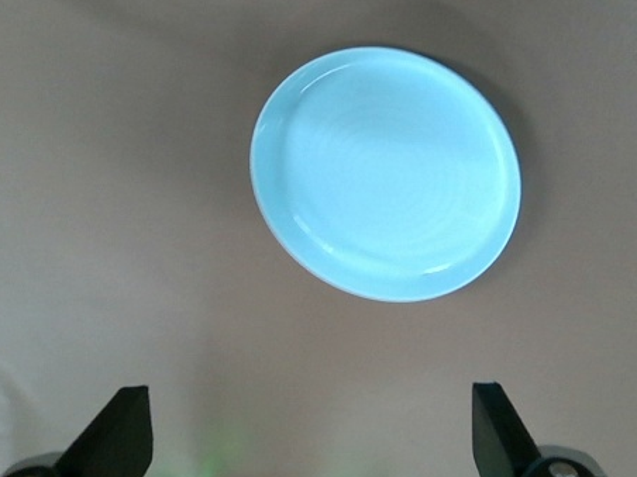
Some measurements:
I need the width of the pale blue plate near (386, 165). Answer in cm. Return JSON. -> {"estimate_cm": 18.2}
